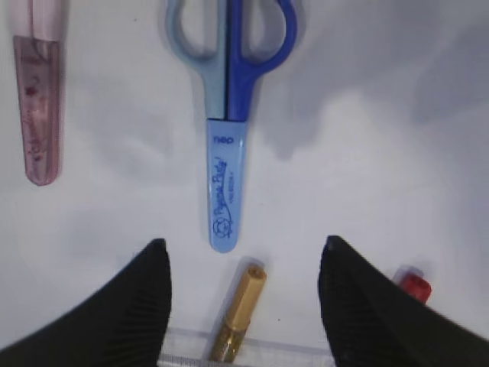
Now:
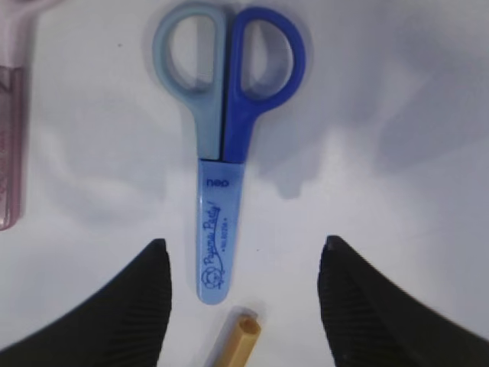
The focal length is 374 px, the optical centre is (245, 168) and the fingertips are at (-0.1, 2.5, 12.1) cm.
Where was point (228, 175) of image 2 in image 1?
[233, 133]
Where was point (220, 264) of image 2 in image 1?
[228, 215]
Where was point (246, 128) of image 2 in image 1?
[247, 90]
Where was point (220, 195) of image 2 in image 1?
[226, 151]
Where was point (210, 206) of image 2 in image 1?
[218, 161]
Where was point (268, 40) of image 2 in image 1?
[265, 9]
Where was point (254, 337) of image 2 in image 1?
[261, 282]
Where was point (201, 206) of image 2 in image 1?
[210, 161]
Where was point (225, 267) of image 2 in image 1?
[233, 218]
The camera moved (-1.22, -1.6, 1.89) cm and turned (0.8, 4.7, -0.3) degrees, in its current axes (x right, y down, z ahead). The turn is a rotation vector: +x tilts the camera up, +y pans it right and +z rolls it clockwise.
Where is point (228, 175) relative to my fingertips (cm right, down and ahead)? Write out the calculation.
In image 1: (233, 133)
Lens distortion: small
Without the rotation = (233, 133) rotated by (-0.8, -4.7, 0.3) degrees = (202, 138)
Parallax in y = 138 − 175 = -37 px
Pixels from centre = 138 − 168 = -30 px
Depth = (focal length × move down − pixels from centre × move ahead) ÷ parallax = (374 × (-1.6) − (-30) × 1.89) ÷ (-37) = (-598.4 − (-56.7)) ÷ (-37) = -541.7 ÷ (-37) = 14.6 cm
Right of the camera = (x − centre x) × depth ÷ focal length = (228 − 245) × 14.6 ÷ 374 = -0.7 cm
Down from the camera = (y − centre y) × depth ÷ focal length = (175 − 168) × 14.6 ÷ 374 = 0.3 cm
Offset = (right, down, depth) − fingertips = (-0.7, 0.3, 14.6) − (-0.1, 2.5, 12.1) = (-0.6, -2.2, 2.5) cm
Between the fingers? no
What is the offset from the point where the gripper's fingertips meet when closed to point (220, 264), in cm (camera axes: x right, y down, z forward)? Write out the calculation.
In image 1: (228, 215)
Lens distortion: small
Without the rotation = (228, 215) rotated by (-0.8, -4.7, 0.3) degrees = (197, 221)
Parallax in y = 221 − 264 = -43 px
Pixels from centre = 221 − 168 = 53 px
Depth = (focal length × move down − pixels from centre × move ahead) ÷ parallax = (374 × (-1.6) − 53 × 1.89) ÷ (-43) = (-598.4 − 100.17) ÷ (-43) = -698.57 ÷ (-43) = 16.2 cm
Right of the camera = (x − centre x) × depth ÷ focal length = (220 − 245) × 16.2 ÷ 374 = -1.1 cm
Down from the camera = (y − centre y) × depth ÷ focal length = (264 − 168) × 16.2 ÷ 374 = 4.2 cm
Offset = (right, down, depth) − fingertips = (-1.1, 4.2, 16.2) − (-0.1, 2.5, 12.1) = (-1.0, 1.7, 4.1) cm
Between the fingers? no
